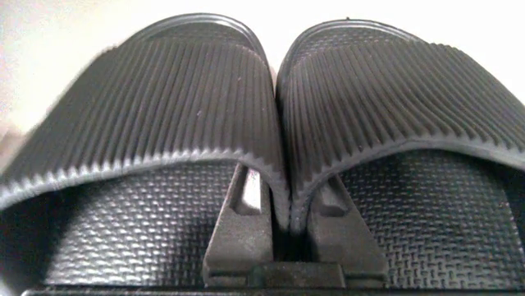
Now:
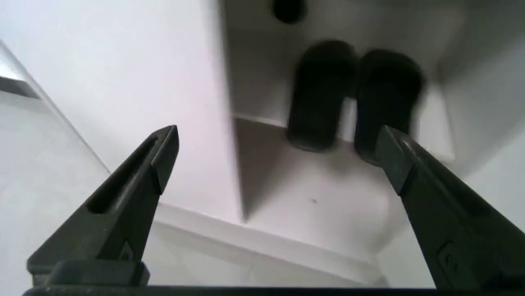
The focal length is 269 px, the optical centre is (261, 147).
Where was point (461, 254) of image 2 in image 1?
on the gripper
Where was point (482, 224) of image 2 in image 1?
on the gripper
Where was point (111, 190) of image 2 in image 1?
on the gripper
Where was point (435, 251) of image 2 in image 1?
on the gripper
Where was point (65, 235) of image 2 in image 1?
on the gripper
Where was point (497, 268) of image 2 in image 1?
on the gripper
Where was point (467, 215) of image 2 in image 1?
on the gripper
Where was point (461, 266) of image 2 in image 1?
on the gripper
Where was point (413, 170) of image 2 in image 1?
on the gripper
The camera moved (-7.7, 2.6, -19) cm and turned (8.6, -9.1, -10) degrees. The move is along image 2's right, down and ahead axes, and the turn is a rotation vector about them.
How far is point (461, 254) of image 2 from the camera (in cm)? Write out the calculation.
Same point in image 1: it moves with the camera, so can't triangulate
Estimated depth ≈ 7.2 cm
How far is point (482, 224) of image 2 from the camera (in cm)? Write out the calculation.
Same point in image 1: it moves with the camera, so can't triangulate
Estimated depth ≈ 7.2 cm
